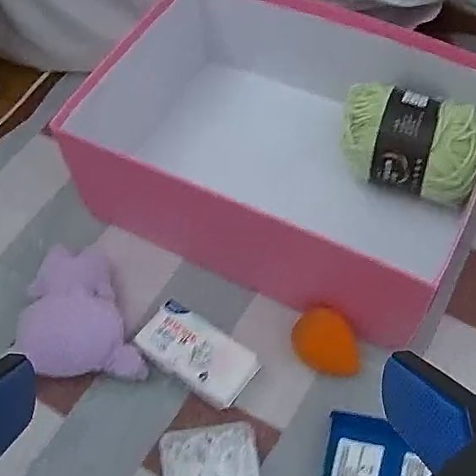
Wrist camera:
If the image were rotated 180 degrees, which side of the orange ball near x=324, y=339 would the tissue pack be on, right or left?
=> right
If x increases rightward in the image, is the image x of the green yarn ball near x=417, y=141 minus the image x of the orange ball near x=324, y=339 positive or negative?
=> positive
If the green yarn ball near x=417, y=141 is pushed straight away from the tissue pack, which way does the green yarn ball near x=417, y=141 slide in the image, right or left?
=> right
